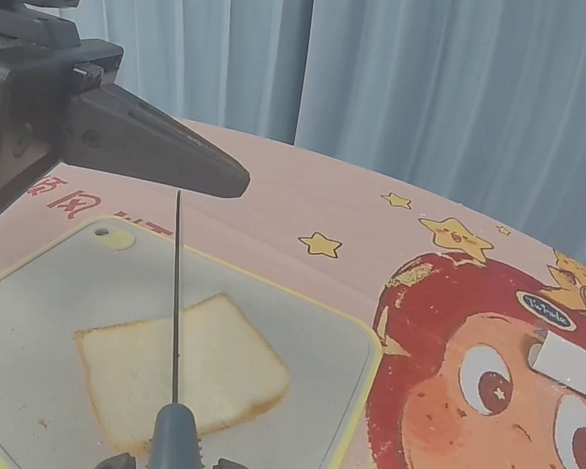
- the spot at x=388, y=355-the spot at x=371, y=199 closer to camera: spot at x=388, y=355
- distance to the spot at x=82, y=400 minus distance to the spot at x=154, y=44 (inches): -40
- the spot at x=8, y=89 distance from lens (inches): 3
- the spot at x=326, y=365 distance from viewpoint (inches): 8
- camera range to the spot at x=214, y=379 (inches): 7
